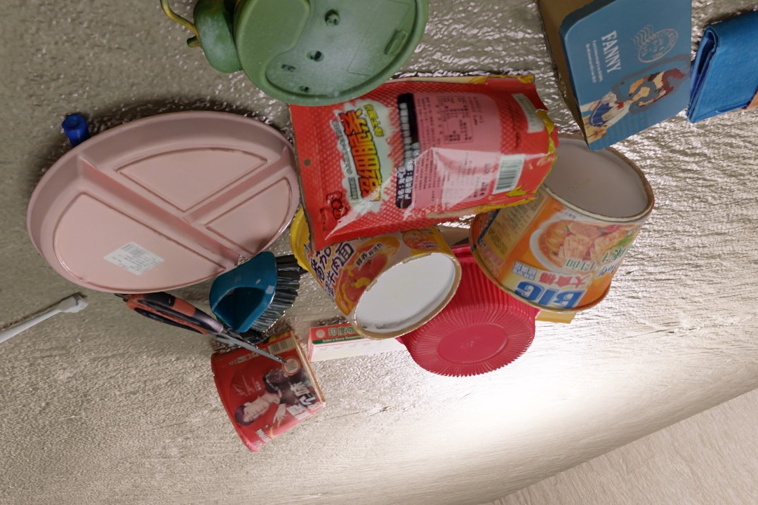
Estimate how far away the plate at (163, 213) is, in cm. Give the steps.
Opposite edges: (29, 236), (295, 169)
True size across the view: about 23.1 cm
Size in pixels = sqrt((295 - 29)^2 + (236 - 169)^2) = 274 px
Focal length: about 640 px
Distance from the camera = focal length * true size / size in pixels = 640 * 23.1 / 274 = 54.0 cm
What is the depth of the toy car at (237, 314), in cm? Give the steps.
Opposite edges: (209, 294), (273, 294)
True size across the view: about 7.4 cm
Size in pixels = 273 - 209 = 64 px
Distance from the camera = focal length * true size / size in pixels = 640 * 7.4 / 64 = 74.0 cm
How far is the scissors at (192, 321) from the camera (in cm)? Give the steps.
Opposite edges: (127, 306), (282, 359)
True size across the view: about 18.0 cm
Size in pixels = sqrt((282 - 127)^2 + (359 - 306)^2) = 164 px
Distance from the camera = focal length * true size / size in pixels = 640 * 18.0 / 164 = 70.2 cm
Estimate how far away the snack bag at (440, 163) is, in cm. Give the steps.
Opposite edges: (300, 181), (556, 127)
True size across the view: about 20.9 cm
Size in pixels = sqrt((556 - 300)^2 + (181 - 127)^2) = 262 px
Distance from the camera = focal length * true size / size in pixels = 640 * 20.9 / 262 = 51.1 cm
